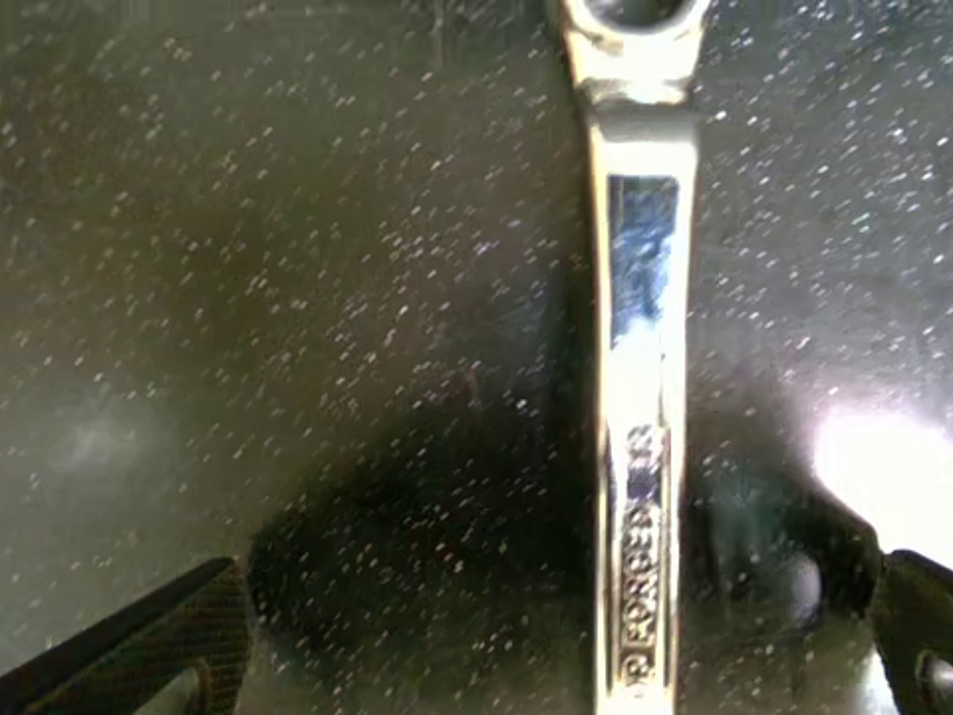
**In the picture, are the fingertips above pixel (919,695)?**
Yes.

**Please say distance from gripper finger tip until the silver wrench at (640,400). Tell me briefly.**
Distance from the claw tips to the silver wrench at (640,400) is estimated at 33 mm.

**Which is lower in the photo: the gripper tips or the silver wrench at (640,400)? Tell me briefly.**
The gripper tips are lower in the photo.

